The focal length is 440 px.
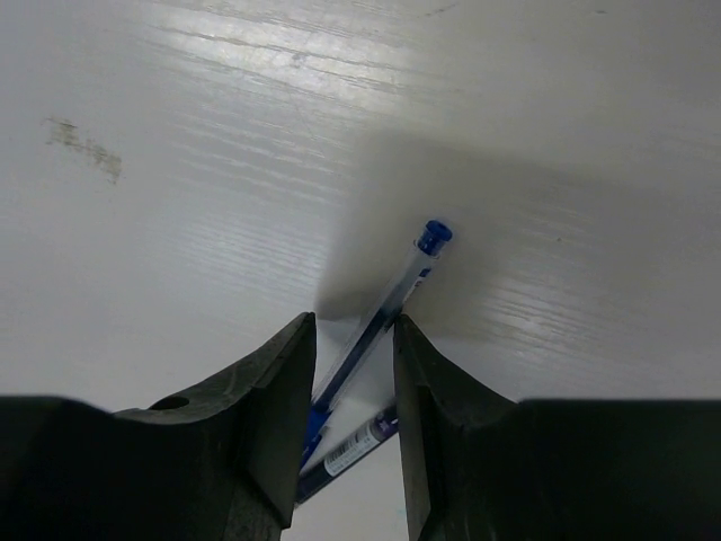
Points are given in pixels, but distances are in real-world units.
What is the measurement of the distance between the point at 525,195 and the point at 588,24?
0.141ft

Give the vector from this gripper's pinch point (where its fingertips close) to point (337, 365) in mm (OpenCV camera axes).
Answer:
(-6, 17, 11)

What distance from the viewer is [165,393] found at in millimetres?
186

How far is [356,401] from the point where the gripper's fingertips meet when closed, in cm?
3.7

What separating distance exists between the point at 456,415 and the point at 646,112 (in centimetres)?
9.1

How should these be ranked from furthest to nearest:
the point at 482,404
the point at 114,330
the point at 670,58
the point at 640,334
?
the point at 114,330 → the point at 640,334 → the point at 670,58 → the point at 482,404

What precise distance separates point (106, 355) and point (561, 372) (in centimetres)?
17.7

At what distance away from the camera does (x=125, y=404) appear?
7.65 inches

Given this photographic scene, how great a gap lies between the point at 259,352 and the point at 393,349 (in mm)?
56

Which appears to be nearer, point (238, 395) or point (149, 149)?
point (238, 395)

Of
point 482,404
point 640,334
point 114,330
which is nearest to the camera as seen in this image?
point 482,404

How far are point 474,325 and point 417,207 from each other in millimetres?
44

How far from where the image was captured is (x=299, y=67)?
0.119m

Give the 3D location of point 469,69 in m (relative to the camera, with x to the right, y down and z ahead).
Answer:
(0.025, -0.050, 0.112)

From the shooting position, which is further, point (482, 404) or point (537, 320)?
point (537, 320)

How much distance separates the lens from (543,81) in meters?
0.110

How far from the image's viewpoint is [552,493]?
1.24 inches

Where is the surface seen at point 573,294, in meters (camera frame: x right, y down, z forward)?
(0.061, 0.008, 0.133)

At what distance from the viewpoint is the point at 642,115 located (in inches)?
4.29

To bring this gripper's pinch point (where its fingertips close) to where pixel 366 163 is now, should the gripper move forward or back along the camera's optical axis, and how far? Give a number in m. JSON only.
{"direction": "back", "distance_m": 0.022}

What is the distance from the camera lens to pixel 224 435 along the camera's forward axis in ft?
0.208

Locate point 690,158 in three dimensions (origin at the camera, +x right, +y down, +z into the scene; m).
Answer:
(0.081, -0.028, 0.111)

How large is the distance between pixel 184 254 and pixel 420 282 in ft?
0.269

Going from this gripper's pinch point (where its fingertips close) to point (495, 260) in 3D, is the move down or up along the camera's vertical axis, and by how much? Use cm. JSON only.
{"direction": "up", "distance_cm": 2.1}

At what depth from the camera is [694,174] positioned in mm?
112

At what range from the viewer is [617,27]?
10.2cm

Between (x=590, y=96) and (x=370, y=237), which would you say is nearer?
(x=590, y=96)
